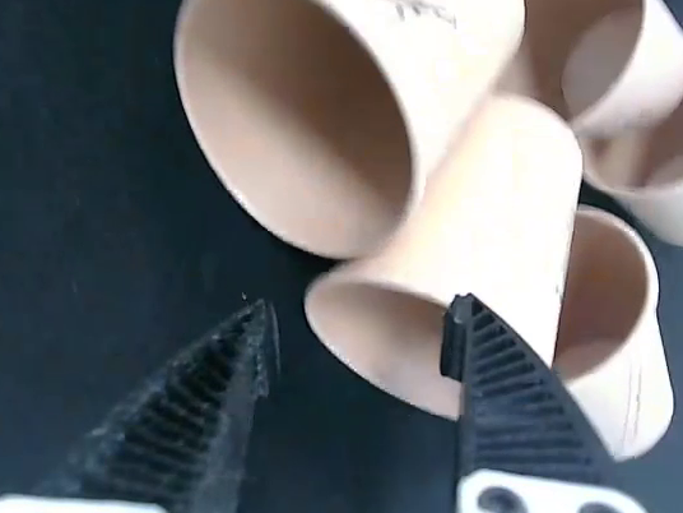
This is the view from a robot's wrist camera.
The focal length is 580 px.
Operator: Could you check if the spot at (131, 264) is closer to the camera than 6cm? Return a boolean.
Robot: False
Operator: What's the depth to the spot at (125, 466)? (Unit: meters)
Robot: 0.086m.
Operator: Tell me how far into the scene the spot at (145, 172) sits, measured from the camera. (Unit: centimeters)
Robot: 15.5cm.
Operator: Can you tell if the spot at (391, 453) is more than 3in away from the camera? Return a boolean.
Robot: True
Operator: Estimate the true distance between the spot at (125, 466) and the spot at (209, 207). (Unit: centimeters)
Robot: 9.3cm.
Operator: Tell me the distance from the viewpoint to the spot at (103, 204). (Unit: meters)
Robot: 0.149m.
